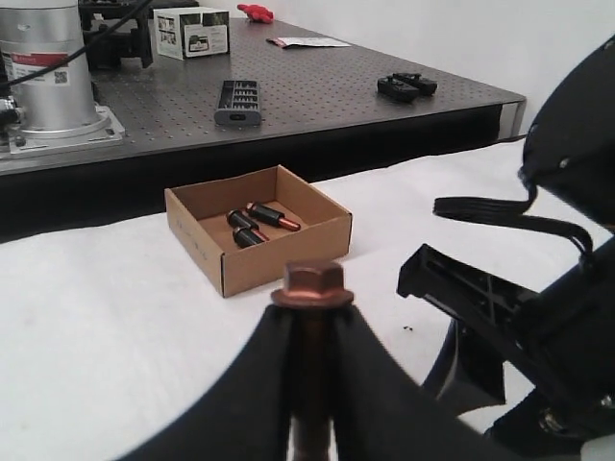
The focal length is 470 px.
**How far off is the copper-coloured hex-head bolt near [307, 286] from whoever took this picture in meters? Reply in plain English.**
Relative to the camera, the copper-coloured hex-head bolt near [307, 286] sits at a depth of 0.108m.

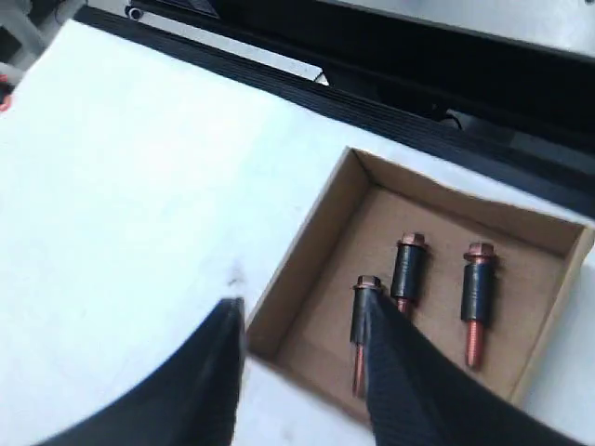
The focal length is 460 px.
**How far off is the box near [321, 224] from whoever took this picture in meters? Reply in plain English.**
Relative to the camera, the box near [321, 224] sits at a depth of 0.321m.

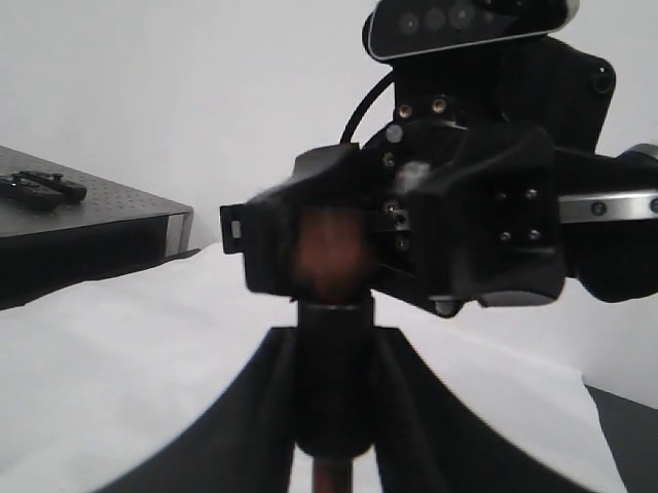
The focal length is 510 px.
**How far off is the held sleeve near [334, 375] from whoever took this picture in meters? Reply in plain English.**
Relative to the camera, the held sleeve near [334, 375] sits at a depth of 0.105m.

